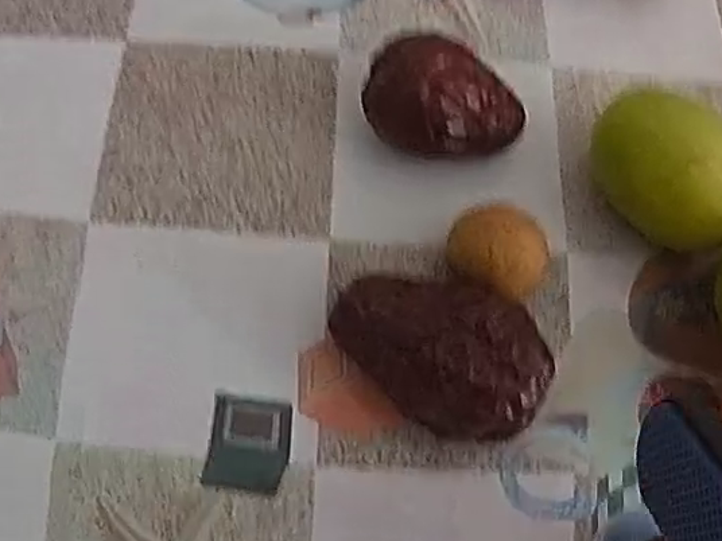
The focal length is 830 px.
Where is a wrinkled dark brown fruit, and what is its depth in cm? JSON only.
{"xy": [457, 357], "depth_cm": 17.9}
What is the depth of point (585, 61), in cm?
24.5
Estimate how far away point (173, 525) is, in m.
0.184
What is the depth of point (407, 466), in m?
0.190
